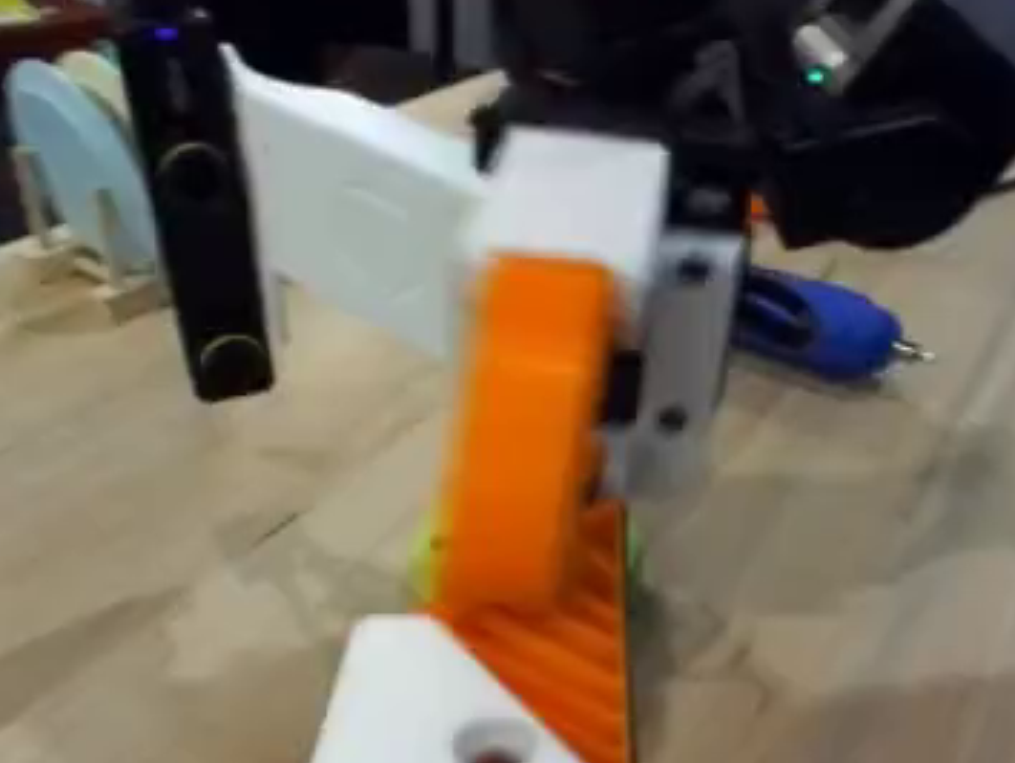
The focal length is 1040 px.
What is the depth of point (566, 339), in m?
0.172
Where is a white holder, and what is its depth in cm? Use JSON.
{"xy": [87, 256], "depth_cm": 59.5}
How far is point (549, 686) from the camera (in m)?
0.166
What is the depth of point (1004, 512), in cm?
48.8
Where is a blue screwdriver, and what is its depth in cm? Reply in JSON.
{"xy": [824, 322], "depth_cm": 54.9}
